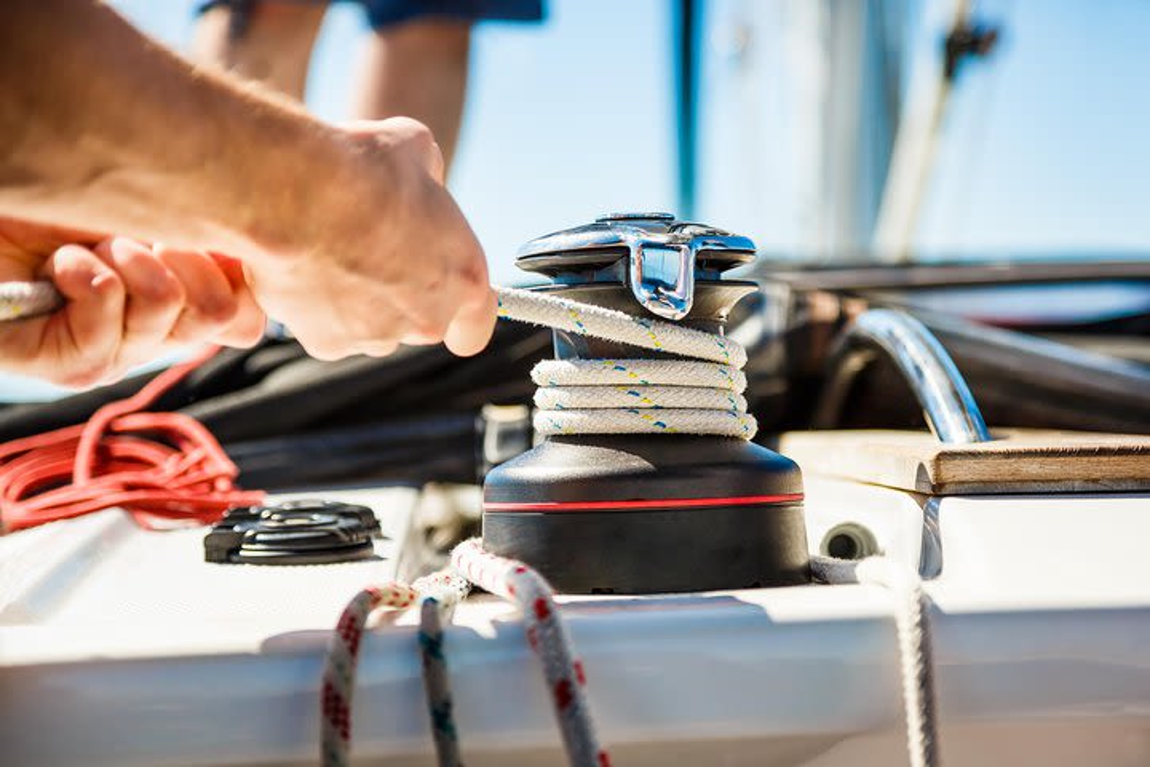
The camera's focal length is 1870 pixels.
Estimate the camera's range to the curved metal tube at 916,371. Give it in cm. Return JSON.
=> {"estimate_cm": 101.3}
